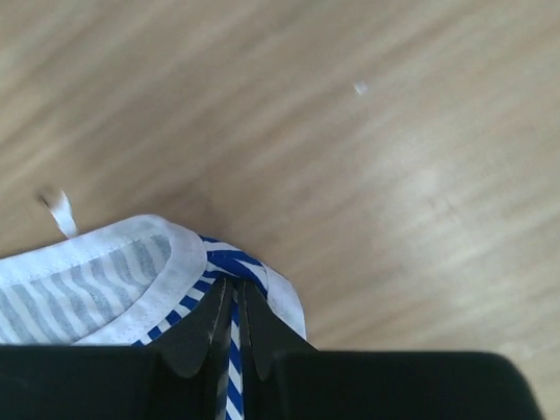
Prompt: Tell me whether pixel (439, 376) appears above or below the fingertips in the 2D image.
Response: below

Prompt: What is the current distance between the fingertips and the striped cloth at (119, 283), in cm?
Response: 4.4

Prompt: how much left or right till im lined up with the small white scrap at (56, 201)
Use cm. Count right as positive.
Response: -6.8

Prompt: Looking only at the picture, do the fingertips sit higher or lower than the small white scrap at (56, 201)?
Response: lower

